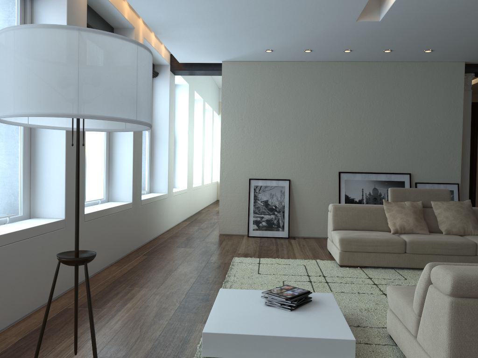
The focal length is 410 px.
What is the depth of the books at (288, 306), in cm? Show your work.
Endpoints: (264, 302), (311, 301)
Actual span: about 34.1 cm
Apparent span = sqrt((311 - 264)^2 + (302 - 301)^2) = 47 px
Distance from the camera = focal length * actual span / apparent span = 410 * 34.1 / 47 = 297.5 cm
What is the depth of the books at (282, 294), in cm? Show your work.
Endpoints: (263, 292), (300, 293)
Actual span: about 27.5 cm
Apparent span = sqrt((300 - 263)^2 + (293 - 292)^2) = 37 px
Distance from the camera = focal length * actual span / apparent span = 410 * 27.5 / 37 = 304.7 cm
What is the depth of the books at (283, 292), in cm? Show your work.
Endpoints: (262, 293), (311, 292)
Actual span: about 36.1 cm
Apparent span = sqrt((311 - 262)^2 + (293 - 292)^2) = 49 px
Distance from the camera = focal length * actual span / apparent span = 410 * 36.1 / 49 = 302.1 cm
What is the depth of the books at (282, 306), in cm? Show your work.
Endpoints: (264, 303), (295, 308)
Actual span: about 22.9 cm
Apparent span = sqrt((295 - 264)^2 + (308 - 303)^2) = 31 px
Distance from the camera = focal length * actual span / apparent span = 410 * 22.9 / 31 = 302.9 cm
